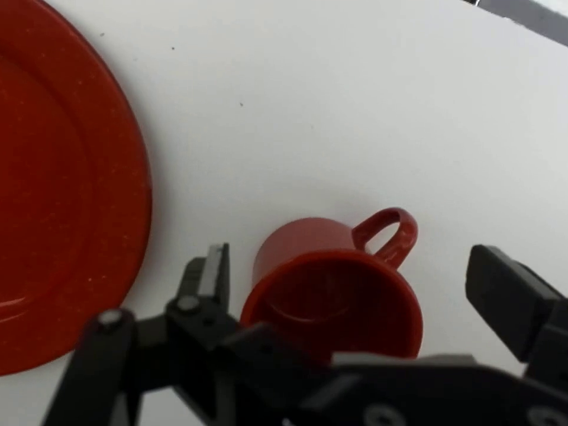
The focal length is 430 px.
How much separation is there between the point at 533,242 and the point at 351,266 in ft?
0.41

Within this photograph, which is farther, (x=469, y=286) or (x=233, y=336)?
(x=469, y=286)

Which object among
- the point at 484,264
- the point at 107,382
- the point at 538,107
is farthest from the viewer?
the point at 538,107

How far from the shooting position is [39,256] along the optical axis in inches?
11.09

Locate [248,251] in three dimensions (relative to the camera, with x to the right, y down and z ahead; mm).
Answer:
(-24, 26, 292)

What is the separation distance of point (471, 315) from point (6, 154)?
33.0cm

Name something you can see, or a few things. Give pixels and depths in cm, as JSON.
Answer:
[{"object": "mug", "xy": [332, 289], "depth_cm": 30.1}, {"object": "plate", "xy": [27, 177], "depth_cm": 26.9}]

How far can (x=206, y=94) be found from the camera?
0.27m

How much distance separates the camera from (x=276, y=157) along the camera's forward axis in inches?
10.91

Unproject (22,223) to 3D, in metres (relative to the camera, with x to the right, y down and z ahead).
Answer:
(-0.171, 0.007, 0.276)

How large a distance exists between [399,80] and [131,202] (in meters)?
0.18

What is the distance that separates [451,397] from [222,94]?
8.67 inches

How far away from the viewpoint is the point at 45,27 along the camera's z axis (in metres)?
0.23

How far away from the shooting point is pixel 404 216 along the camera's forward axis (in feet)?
0.80

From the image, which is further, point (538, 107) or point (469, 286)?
point (538, 107)

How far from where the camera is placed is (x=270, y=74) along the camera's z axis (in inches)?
10.40

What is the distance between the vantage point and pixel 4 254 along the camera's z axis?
0.920 feet

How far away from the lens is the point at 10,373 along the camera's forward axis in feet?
0.93
